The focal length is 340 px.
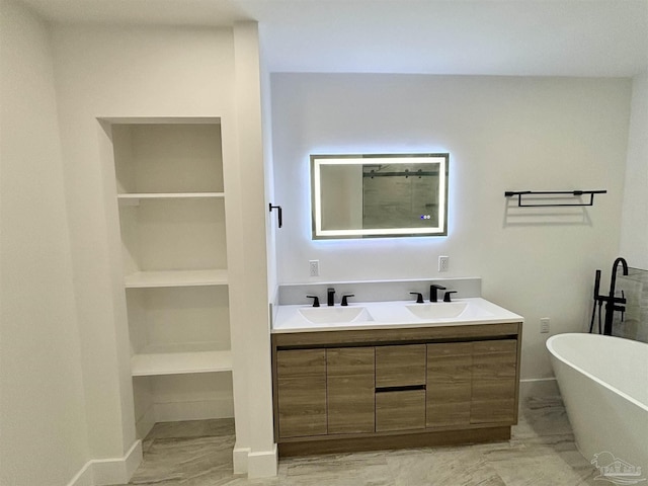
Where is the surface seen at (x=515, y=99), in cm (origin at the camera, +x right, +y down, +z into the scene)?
(148, -110, 259)

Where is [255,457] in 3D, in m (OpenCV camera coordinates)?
(-0.41, 1.28, 2.01)

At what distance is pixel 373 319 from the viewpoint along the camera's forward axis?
2225 mm

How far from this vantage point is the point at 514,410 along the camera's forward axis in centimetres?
222

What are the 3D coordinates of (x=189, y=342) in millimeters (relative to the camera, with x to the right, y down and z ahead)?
(-974, 724, 2439)

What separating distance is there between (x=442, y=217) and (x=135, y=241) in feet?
7.35

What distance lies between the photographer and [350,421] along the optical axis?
7.04 ft

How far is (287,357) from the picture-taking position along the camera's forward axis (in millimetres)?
2068

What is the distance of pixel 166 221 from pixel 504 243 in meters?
2.57

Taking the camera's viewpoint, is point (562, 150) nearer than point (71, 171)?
No

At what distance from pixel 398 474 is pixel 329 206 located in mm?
1805

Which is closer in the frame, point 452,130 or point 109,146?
point 109,146

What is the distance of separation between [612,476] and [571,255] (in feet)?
5.01

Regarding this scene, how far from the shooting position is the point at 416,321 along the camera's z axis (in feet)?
7.00

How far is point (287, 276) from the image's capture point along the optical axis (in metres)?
2.60

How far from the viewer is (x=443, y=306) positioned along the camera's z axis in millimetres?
2514

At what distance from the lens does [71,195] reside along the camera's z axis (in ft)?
6.07

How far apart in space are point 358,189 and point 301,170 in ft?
1.51

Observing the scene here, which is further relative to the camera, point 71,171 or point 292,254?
point 292,254

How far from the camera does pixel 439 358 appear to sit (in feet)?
7.06

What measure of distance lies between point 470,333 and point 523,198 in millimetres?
1240
